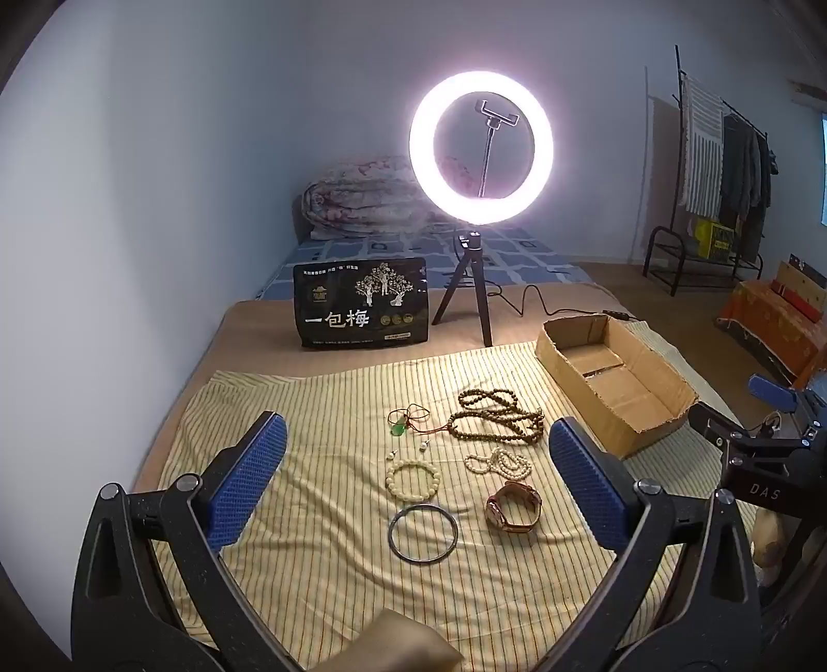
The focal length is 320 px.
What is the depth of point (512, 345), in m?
0.556
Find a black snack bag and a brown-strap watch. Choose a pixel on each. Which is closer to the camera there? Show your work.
Black snack bag: pixel (361, 303), depth ≈ 54.3 cm
Brown-strap watch: pixel (513, 507), depth ≈ 29.4 cm
Comparison: 29.4 < 54.3
Closer: brown-strap watch
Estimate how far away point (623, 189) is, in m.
1.679
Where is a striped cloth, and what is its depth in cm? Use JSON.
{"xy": [321, 414], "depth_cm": 42.0}
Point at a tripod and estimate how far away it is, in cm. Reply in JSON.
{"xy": [479, 289], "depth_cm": 55.6}
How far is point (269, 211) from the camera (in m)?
0.924
